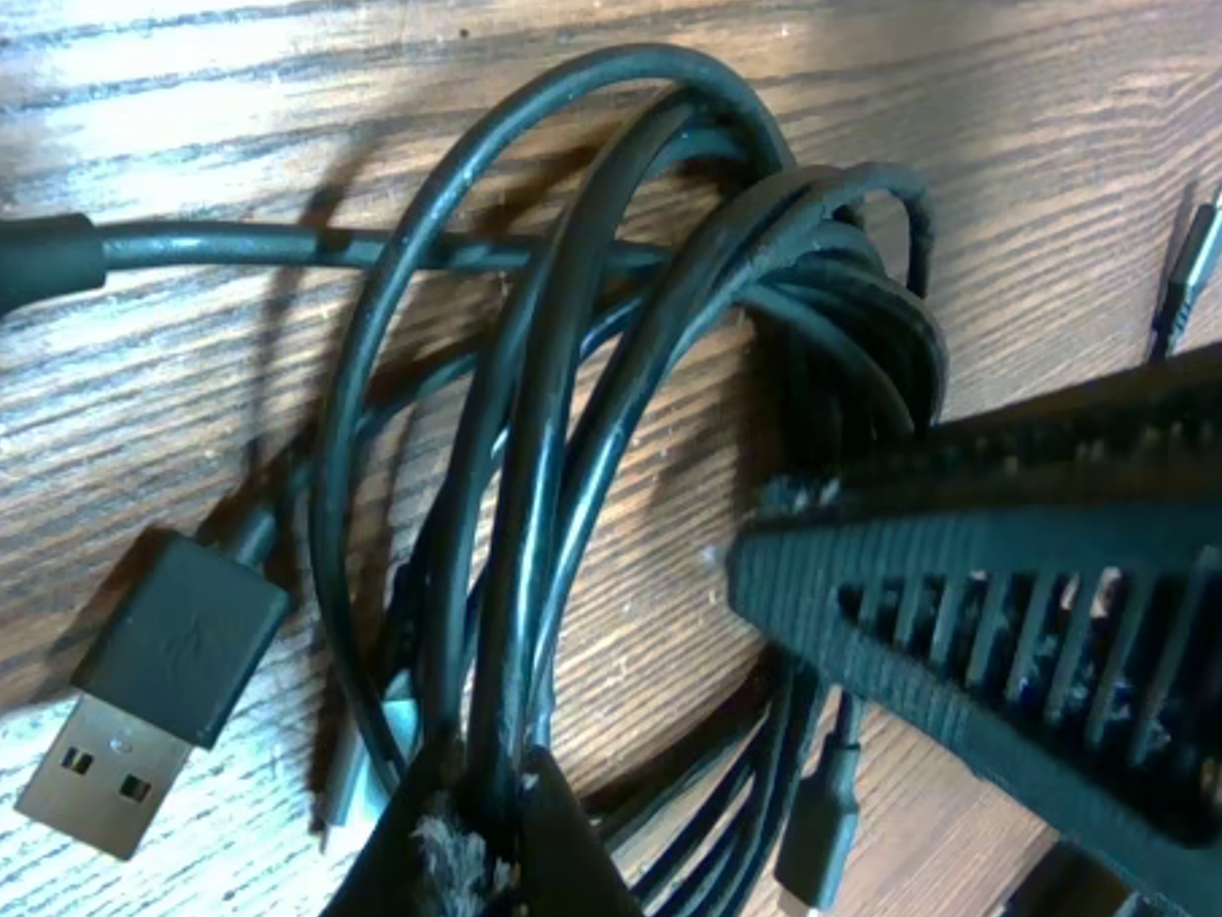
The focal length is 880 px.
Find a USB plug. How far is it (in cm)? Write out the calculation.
Location: (165, 670)
Edge pixels: (74, 835), (228, 557)
Apparent size = √((228 − 74)² + (835 − 557)²) = 318 px
Physical size ≈ 3.4 cm
Distance from the camera = focal length × physical size / apparent size = 880 × 3.4 / 318 = 9.4 cm
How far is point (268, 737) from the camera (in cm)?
11.0
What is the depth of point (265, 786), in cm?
11.2
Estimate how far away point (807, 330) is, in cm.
12.9
